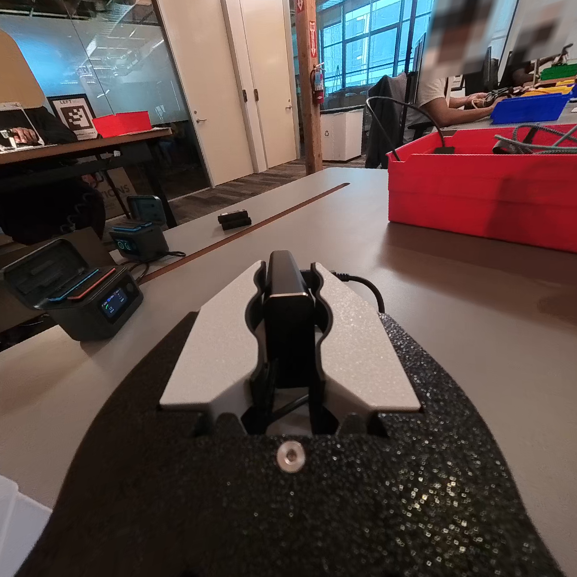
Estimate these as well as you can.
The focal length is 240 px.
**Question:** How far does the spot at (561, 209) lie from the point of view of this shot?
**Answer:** about 25.9 cm

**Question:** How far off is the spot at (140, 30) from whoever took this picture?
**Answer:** about 277.4 cm

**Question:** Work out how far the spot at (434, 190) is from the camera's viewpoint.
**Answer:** about 32.9 cm

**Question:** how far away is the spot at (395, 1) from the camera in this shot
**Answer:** about 393.8 cm

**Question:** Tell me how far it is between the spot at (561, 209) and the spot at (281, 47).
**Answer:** about 540.8 cm

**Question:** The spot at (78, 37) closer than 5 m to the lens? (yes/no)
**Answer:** yes

